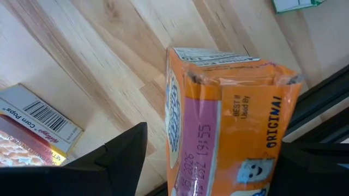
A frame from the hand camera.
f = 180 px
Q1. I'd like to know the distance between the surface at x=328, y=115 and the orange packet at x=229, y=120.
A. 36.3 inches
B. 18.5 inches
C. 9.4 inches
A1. C.

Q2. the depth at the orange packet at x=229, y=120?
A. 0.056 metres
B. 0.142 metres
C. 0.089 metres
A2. A.

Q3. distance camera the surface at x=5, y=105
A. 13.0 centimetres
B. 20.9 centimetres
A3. A.

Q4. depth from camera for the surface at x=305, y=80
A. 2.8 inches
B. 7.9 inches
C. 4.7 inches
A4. B.

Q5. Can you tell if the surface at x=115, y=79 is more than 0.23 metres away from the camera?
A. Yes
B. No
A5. B.

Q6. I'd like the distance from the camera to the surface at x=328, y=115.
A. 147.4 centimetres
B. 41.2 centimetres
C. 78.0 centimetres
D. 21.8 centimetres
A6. D.

